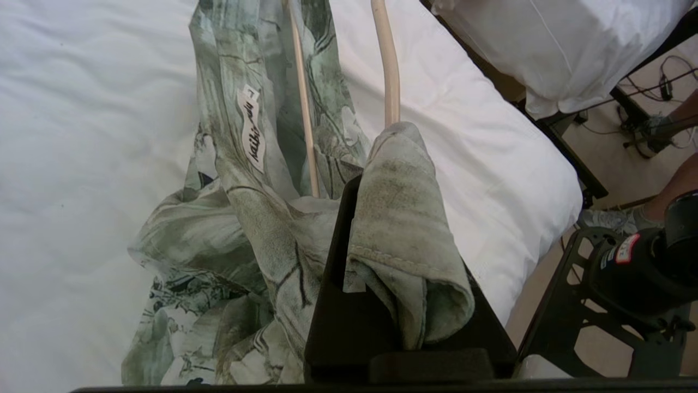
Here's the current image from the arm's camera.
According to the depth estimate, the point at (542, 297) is 18.2 inches from the camera.
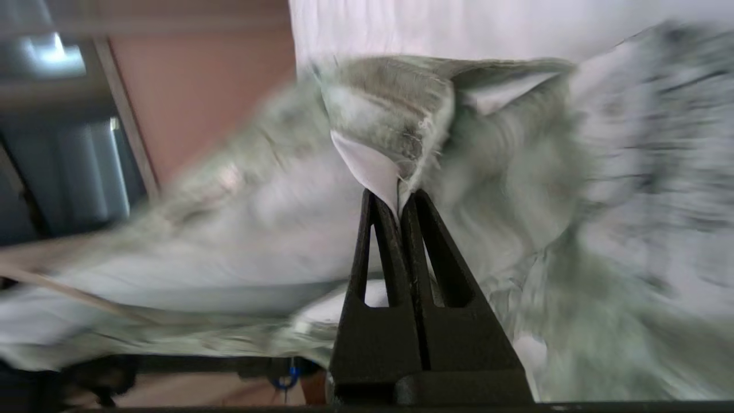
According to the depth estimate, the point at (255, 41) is 54.9 inches from the camera.
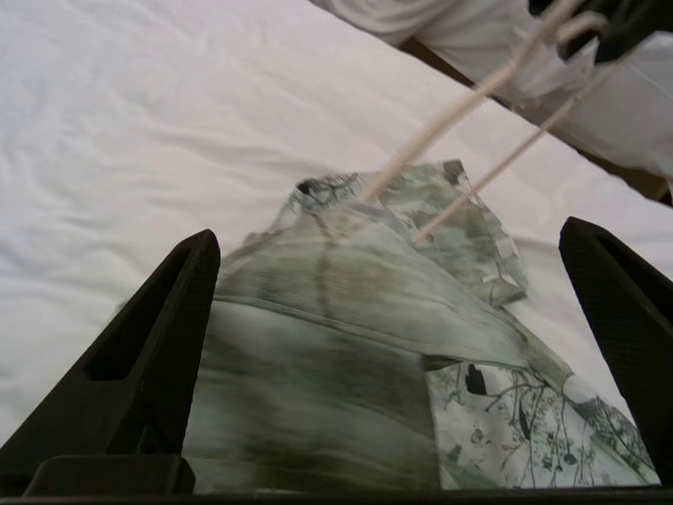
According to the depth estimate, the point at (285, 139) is 18.5 inches from the camera.
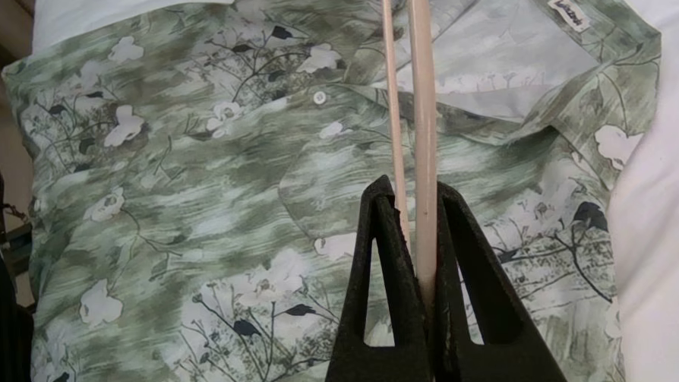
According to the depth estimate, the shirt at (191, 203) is 17.7 inches from the camera.
